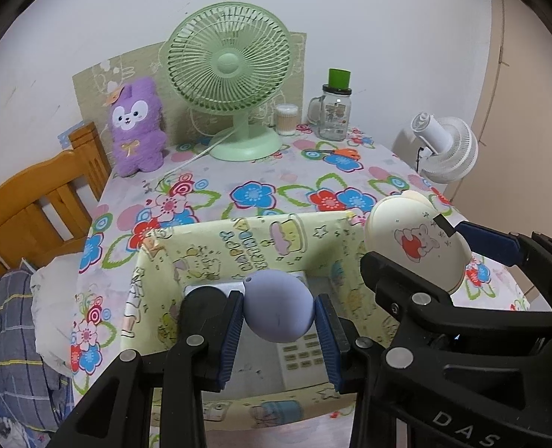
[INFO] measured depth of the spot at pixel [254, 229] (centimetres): 20
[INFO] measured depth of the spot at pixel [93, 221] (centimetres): 34
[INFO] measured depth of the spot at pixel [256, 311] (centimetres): 11
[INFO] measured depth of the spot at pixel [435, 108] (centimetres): 74
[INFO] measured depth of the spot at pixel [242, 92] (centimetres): 33
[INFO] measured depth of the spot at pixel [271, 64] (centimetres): 31
